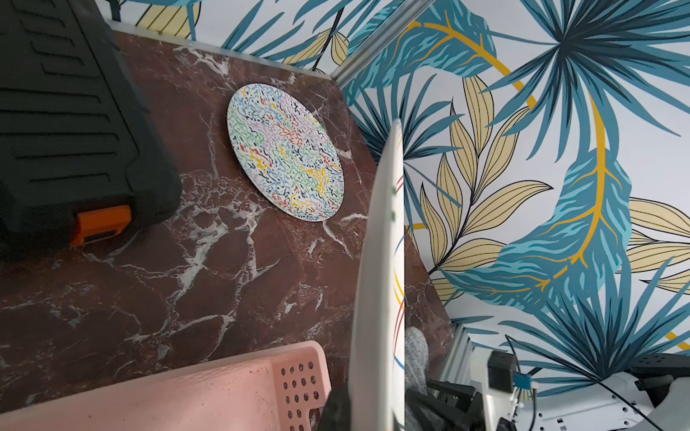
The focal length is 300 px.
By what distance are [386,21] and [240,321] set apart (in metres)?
0.700

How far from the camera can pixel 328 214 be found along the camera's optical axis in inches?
23.97

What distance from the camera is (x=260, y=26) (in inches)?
22.59

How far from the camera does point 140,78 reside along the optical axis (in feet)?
1.287

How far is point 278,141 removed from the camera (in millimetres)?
557

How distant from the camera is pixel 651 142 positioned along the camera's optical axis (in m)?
0.532

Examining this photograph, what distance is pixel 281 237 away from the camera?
482mm

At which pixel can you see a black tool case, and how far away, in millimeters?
(17,99), 217 millimeters

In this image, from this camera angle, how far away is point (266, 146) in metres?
0.523

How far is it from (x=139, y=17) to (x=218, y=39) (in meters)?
0.124

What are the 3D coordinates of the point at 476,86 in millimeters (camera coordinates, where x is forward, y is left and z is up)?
(677, -293, 267)

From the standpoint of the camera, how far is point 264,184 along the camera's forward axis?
0.487m

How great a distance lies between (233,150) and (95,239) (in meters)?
0.233

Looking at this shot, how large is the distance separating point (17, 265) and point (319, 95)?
25.07 inches

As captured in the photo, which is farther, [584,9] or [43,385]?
[584,9]

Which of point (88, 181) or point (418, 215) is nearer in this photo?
point (88, 181)

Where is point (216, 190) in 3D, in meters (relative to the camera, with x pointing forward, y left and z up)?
(0.425, 0.175, 0.031)

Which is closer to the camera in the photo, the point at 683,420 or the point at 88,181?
the point at 88,181
